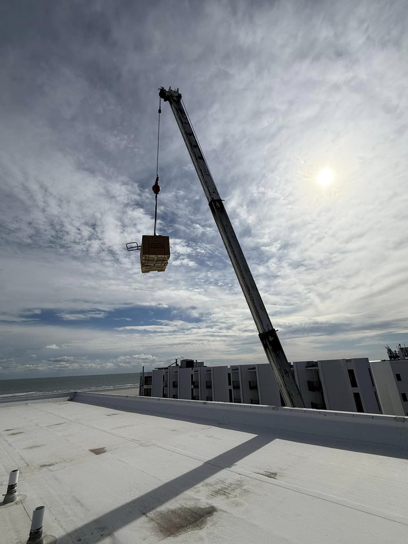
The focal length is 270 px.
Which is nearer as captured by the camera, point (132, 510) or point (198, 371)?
point (132, 510)

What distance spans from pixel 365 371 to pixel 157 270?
102ft

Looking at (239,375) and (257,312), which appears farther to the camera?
(239,375)

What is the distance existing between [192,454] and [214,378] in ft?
148

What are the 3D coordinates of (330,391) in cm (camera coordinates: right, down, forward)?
(1641, 1536, 3437)

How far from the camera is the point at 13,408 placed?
16550 mm

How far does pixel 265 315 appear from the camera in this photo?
1196 cm

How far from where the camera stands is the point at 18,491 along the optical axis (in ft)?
15.9

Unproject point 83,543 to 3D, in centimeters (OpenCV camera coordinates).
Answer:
(-147, 329, 331)

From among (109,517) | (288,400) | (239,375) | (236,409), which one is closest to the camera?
(109,517)

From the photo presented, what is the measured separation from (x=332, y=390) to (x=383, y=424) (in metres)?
33.1

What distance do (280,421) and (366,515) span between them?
14.6ft

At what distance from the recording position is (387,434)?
19.1 ft

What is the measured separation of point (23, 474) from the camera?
5649 mm

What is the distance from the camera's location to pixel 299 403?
10999 mm

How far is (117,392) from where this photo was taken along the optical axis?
53608mm

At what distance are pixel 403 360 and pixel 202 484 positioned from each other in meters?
45.2

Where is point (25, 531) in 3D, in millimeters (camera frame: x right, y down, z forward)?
(-2344, 3401, 3588)

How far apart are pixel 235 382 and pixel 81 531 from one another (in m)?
46.8

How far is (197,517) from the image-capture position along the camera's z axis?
3751mm

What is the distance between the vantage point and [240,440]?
7.09 m

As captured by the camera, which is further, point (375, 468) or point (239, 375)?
point (239, 375)

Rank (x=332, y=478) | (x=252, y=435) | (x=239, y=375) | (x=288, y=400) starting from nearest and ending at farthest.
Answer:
1. (x=332, y=478)
2. (x=252, y=435)
3. (x=288, y=400)
4. (x=239, y=375)
